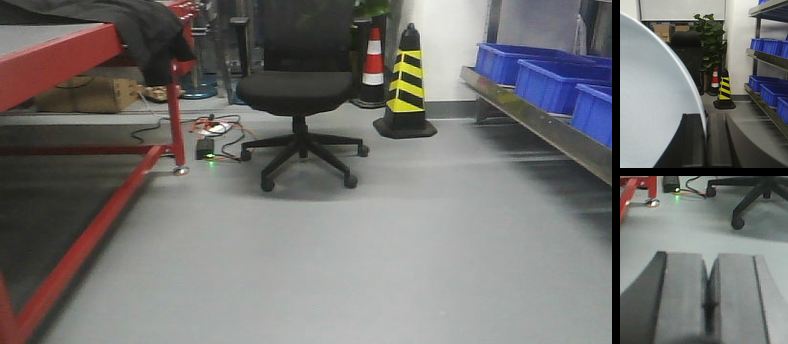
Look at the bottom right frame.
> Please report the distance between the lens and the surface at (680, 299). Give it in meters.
Approx. 0.10 m
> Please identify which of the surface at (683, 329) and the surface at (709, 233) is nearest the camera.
The surface at (683, 329)
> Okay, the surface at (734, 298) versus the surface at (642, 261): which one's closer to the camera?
The surface at (734, 298)
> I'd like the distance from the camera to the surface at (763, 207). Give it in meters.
Approx. 2.21 m
